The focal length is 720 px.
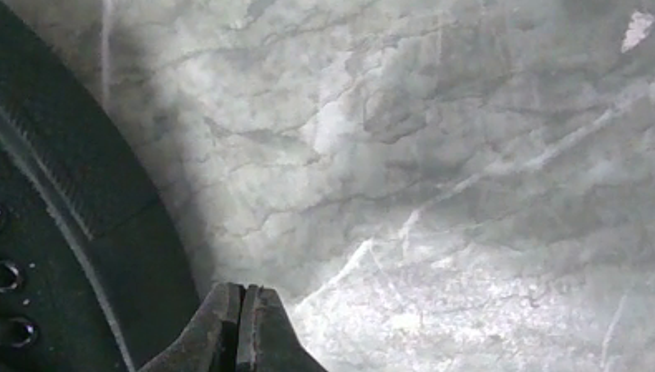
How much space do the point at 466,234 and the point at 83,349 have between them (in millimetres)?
100

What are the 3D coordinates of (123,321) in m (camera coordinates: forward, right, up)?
(0.178, -0.052, -0.034)

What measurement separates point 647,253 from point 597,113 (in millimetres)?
29

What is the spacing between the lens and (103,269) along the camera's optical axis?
0.576 ft

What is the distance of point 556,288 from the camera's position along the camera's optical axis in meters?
0.156

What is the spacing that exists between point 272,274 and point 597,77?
0.303ft

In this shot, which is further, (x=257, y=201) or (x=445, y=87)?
(x=257, y=201)

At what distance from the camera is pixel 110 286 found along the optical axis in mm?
177

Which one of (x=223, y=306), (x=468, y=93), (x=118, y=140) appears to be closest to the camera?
(x=223, y=306)

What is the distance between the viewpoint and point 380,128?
16.4cm

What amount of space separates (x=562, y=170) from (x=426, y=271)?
3.9cm

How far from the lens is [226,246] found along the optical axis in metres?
0.193

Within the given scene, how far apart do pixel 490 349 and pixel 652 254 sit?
4.2cm

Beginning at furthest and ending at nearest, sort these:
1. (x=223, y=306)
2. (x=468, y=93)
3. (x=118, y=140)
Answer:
(x=118, y=140)
(x=468, y=93)
(x=223, y=306)

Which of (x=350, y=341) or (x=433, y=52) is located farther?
(x=350, y=341)

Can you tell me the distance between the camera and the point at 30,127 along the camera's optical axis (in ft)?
0.547

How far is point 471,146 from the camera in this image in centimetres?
15.6

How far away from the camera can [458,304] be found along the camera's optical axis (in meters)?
0.167

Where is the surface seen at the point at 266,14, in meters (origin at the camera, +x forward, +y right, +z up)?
(0.169, -0.015, 0.040)

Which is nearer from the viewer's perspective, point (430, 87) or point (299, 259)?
point (430, 87)

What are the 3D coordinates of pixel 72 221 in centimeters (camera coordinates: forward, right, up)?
(17.2, -6.3, -0.9)

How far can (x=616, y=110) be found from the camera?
0.141 metres

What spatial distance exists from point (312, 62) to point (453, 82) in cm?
3.3
